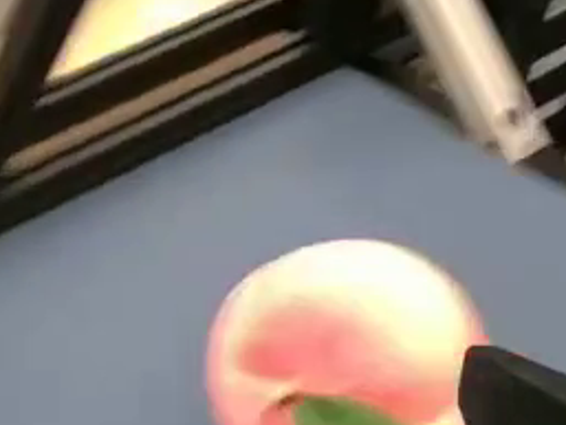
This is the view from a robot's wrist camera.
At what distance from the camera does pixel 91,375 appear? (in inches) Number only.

9.6

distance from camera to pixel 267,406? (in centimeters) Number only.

18.6

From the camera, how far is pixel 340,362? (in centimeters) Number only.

17.9

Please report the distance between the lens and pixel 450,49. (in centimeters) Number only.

36.8

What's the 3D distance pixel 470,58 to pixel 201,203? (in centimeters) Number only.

15.0

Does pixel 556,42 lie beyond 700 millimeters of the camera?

No.

